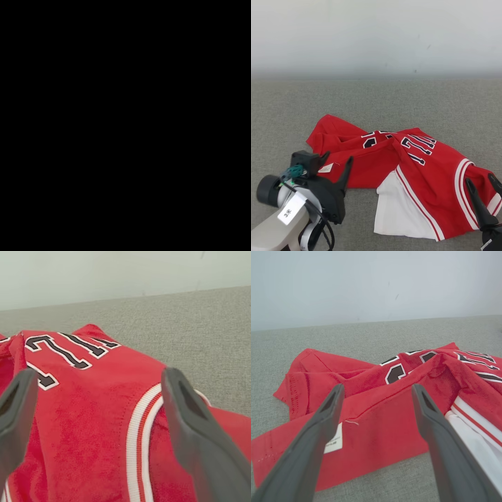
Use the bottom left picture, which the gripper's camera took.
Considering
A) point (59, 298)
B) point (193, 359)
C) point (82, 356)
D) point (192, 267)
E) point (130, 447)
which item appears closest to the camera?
point (130, 447)

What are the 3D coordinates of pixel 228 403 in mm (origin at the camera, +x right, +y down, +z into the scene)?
(76, 20, 238)

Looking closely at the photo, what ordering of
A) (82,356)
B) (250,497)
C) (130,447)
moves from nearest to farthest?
(250,497)
(130,447)
(82,356)

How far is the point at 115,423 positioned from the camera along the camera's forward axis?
183mm

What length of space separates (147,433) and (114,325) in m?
0.214

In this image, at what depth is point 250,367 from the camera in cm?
26.1

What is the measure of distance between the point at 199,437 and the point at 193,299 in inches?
13.28

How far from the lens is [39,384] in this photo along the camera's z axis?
207 millimetres

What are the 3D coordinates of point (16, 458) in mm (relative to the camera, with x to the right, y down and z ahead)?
(-30, 22, 85)

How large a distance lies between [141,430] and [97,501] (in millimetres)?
43

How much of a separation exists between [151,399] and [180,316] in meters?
0.197

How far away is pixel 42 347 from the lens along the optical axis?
23.5 centimetres

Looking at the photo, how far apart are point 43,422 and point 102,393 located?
0.131 ft

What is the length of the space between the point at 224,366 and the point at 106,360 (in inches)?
4.25

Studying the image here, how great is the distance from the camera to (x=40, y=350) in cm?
23.1

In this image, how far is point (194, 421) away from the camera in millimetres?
87

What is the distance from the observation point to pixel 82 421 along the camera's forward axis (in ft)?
0.615

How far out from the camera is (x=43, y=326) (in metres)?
0.404

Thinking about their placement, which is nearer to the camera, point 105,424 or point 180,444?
point 180,444

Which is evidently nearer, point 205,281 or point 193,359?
point 193,359

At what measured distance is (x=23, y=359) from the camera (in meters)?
0.229

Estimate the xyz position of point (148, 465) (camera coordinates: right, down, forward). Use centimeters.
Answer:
(1.1, 4.6, 17.0)

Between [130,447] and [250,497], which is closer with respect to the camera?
[250,497]
